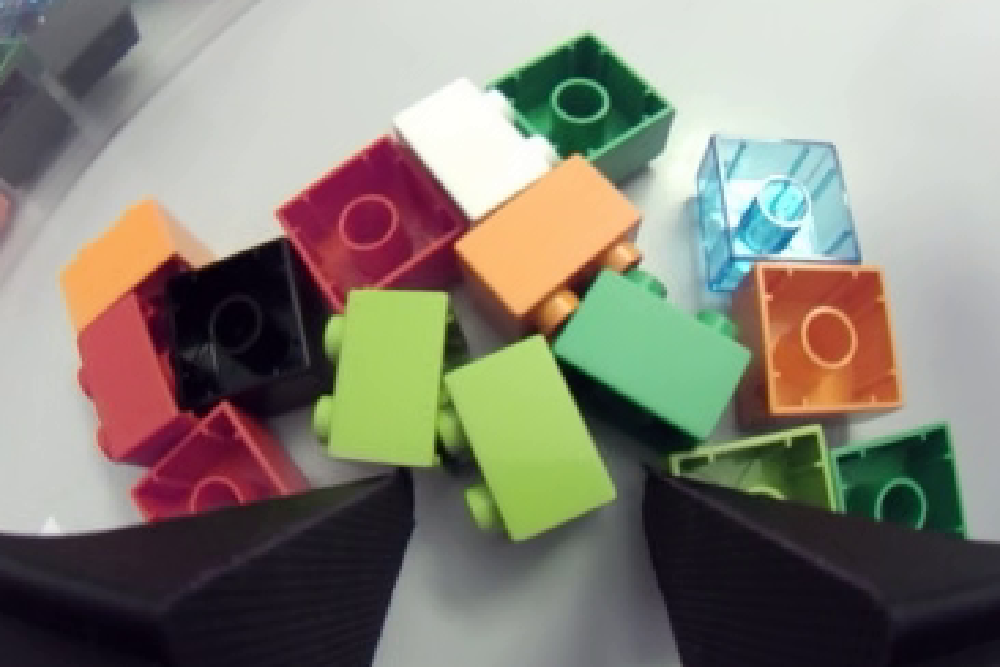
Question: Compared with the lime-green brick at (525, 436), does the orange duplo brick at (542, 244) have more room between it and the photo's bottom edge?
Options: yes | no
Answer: yes

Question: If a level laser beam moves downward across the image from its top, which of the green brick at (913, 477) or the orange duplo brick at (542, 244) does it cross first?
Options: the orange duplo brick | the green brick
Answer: the orange duplo brick

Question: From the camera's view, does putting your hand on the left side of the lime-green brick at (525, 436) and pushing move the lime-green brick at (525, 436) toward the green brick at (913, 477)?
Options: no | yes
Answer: yes

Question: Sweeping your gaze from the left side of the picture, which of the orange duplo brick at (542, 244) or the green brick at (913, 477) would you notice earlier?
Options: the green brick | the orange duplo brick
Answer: the orange duplo brick

